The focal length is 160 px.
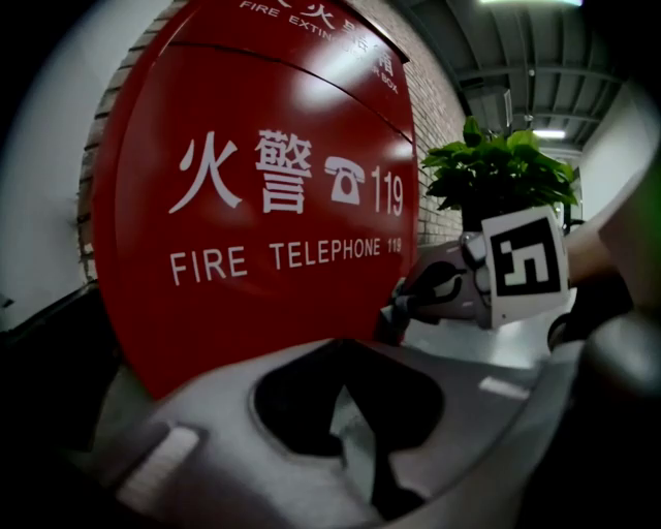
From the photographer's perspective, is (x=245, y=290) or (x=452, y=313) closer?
(x=245, y=290)

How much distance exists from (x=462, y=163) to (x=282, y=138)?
547 millimetres

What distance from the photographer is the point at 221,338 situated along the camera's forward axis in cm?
8.3

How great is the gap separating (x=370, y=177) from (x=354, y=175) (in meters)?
0.023

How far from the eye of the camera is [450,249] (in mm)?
154

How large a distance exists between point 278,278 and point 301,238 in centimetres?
3.3

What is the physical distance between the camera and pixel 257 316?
99 millimetres

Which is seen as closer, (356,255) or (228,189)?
(228,189)

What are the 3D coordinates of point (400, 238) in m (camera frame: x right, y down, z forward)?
(0.085, -0.033, 0.201)

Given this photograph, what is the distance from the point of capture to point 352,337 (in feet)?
0.556

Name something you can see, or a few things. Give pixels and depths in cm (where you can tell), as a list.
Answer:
- brick wall (439, 104)
- potted green plant (501, 175)
- red fire extinguisher box (258, 186): 8.6 cm

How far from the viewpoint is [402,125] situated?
17.3 cm

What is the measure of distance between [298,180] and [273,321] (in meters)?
0.105

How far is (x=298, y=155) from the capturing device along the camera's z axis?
98mm

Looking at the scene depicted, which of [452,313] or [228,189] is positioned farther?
[452,313]

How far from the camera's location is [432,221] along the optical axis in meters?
0.775

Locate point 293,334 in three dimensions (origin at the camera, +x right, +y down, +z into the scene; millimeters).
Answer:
(-36, 60, 119)

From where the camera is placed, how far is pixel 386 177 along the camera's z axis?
0.165 m
